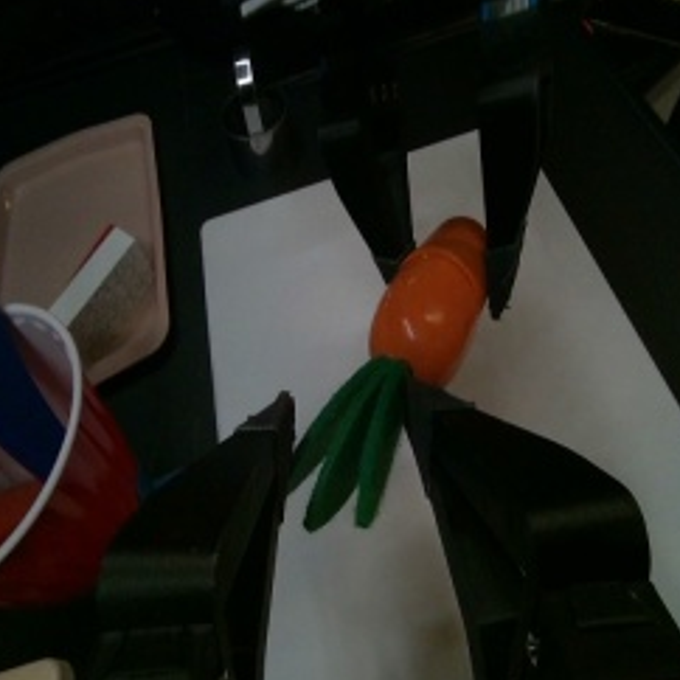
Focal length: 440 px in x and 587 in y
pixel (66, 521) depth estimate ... 18 cm.
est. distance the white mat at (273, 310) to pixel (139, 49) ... 32 cm.
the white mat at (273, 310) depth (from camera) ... 32 cm.
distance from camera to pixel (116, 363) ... 30 cm.
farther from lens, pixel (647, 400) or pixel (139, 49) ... Pixel (139, 49).
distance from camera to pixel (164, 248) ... 34 cm.
